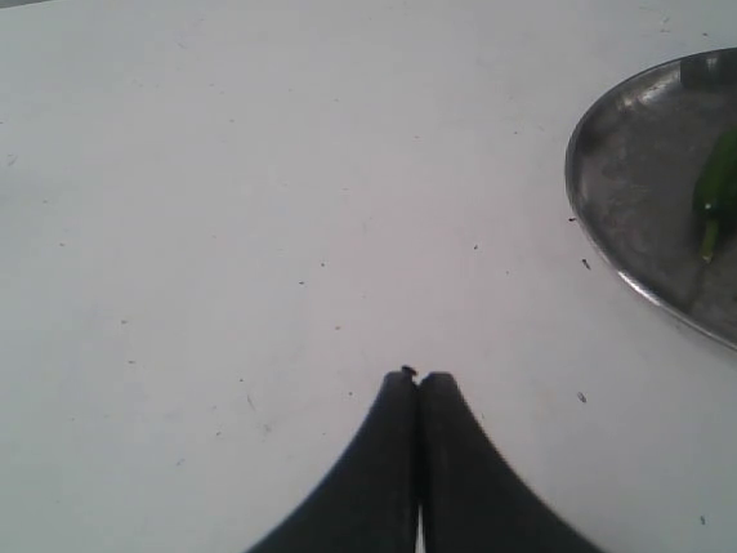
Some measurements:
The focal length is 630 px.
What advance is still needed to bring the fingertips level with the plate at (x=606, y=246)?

~18.2 cm

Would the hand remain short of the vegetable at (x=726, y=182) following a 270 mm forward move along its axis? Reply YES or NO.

NO

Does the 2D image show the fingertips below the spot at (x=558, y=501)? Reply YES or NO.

NO

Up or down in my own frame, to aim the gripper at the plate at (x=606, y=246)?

Down

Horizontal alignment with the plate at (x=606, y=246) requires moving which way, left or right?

Right

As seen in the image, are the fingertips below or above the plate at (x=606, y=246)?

Below

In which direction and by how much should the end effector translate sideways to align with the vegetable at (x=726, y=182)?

15.2 cm to the right

